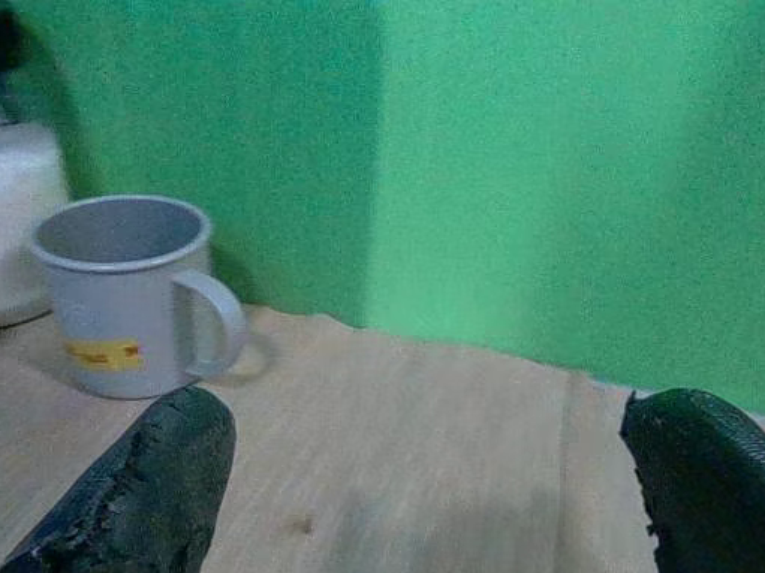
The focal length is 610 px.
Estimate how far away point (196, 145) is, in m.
0.330
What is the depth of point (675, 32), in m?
0.243
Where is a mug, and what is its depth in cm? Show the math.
Pixel: (135, 295)
Edges: (55, 319), (212, 269)
Span in pixels = sqrt((212 - 55)^2 + (319 - 269)^2) = 165 px
True span ≈ 7.4 cm
Depth = focal length * true span / span in pixels = 610 * 7.4 / 165 = 27.4 cm
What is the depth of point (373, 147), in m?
0.304
